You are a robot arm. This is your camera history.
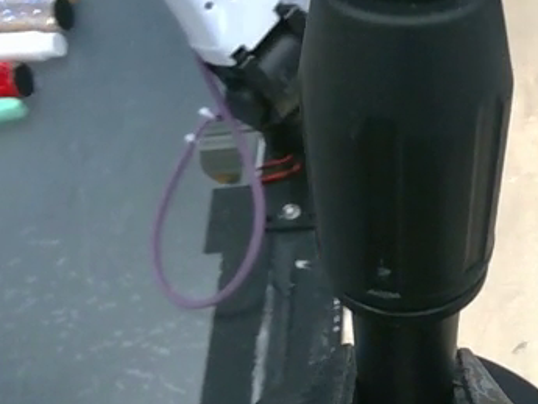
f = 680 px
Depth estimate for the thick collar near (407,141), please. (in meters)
0.075
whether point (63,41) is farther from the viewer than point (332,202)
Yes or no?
Yes
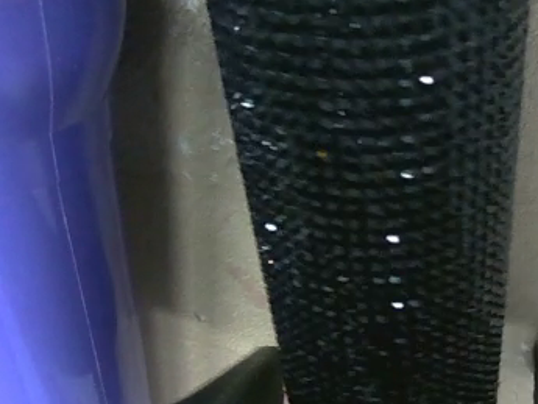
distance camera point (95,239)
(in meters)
0.115
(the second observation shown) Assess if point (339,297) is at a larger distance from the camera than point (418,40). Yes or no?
Yes
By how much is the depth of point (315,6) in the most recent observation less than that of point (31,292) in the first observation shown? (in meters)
0.601
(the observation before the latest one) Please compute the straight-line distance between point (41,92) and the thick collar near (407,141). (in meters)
0.781
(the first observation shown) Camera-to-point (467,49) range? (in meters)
0.071
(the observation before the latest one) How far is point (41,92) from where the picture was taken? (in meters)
0.806
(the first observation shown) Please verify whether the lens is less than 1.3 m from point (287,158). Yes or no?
Yes
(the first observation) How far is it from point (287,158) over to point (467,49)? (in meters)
0.553
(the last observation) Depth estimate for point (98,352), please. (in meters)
0.127
